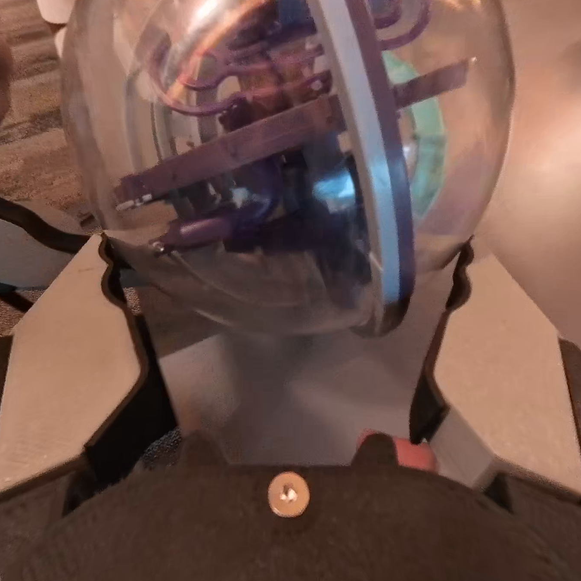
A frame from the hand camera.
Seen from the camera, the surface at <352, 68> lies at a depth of 6.0 centimeters.
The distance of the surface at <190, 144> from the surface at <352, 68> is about 4.2 centimeters.
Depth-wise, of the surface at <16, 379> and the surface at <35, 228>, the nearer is the surface at <16, 379>.
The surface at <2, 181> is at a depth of 117.9 centimeters.
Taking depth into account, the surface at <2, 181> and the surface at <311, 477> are 157.6 centimeters apart.
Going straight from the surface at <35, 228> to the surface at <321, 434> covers 15.1 centimeters.
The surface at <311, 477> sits 5.5 centimeters from the camera.
